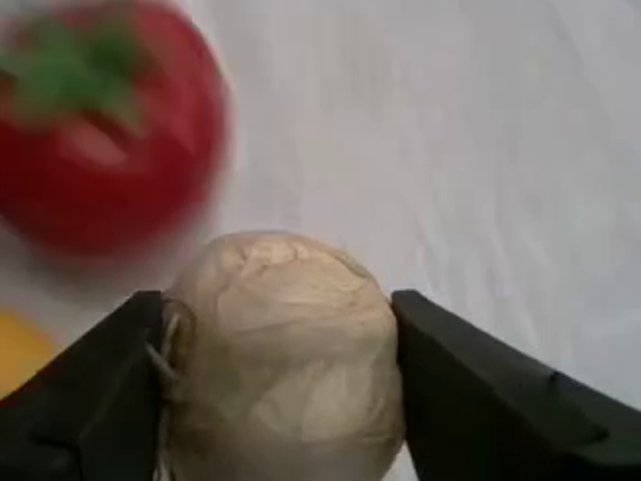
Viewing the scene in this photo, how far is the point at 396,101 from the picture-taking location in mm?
224

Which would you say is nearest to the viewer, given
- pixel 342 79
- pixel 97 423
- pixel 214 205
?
pixel 97 423

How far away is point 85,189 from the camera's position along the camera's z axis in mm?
138

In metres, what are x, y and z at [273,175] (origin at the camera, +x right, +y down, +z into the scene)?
(-0.016, -0.021, 0.205)

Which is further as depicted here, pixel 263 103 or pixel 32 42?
pixel 263 103

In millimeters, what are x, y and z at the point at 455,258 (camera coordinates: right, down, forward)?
(42, 5, 211)

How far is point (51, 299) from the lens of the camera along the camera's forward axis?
17.7 centimetres

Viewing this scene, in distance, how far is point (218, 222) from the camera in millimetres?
196

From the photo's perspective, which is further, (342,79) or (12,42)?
(342,79)

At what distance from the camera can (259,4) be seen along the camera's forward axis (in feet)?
0.734

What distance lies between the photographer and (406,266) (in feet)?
0.677

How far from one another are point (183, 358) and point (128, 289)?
0.320 feet

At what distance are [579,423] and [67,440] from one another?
0.050 metres

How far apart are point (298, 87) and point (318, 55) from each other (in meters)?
0.015

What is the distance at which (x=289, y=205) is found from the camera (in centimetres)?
20.3

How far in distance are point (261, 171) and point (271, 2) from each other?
6.6 centimetres

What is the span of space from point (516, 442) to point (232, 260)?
0.047m

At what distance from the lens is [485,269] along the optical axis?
8.36 inches

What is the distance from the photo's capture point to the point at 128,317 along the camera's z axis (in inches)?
3.60

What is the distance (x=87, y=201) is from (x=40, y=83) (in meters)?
0.029

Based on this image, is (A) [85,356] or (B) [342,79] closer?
(A) [85,356]

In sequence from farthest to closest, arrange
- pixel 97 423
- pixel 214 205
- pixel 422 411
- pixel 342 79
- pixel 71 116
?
pixel 342 79 > pixel 214 205 > pixel 71 116 > pixel 422 411 > pixel 97 423

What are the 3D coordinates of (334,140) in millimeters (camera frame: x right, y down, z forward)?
(4, -33, 214)
